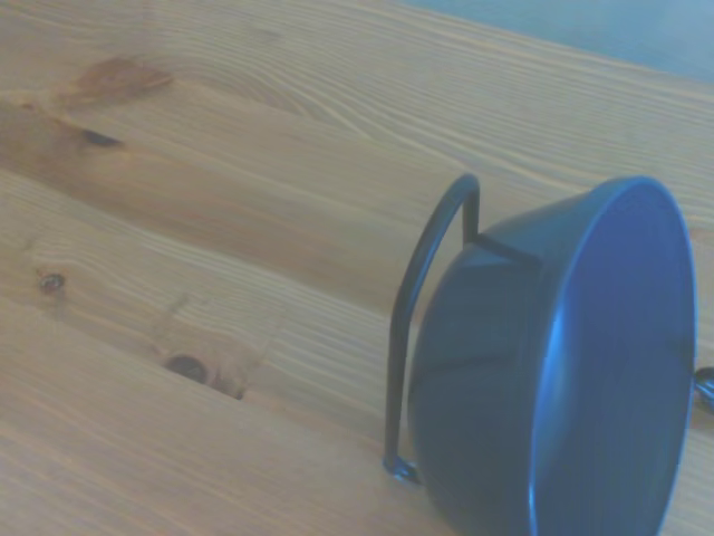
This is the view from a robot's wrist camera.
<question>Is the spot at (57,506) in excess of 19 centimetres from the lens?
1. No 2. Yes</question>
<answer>2.</answer>
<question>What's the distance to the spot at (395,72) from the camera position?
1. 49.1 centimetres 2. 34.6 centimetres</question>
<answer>2.</answer>
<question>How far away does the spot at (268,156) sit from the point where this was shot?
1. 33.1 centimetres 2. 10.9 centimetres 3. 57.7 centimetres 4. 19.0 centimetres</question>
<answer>1.</answer>
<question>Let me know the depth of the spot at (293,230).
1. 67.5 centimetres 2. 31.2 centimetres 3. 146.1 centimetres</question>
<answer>2.</answer>
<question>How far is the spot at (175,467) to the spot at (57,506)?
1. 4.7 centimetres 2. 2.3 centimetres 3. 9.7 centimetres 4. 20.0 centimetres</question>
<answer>1.</answer>
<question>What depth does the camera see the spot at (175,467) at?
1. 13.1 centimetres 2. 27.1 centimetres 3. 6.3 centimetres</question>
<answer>2.</answer>
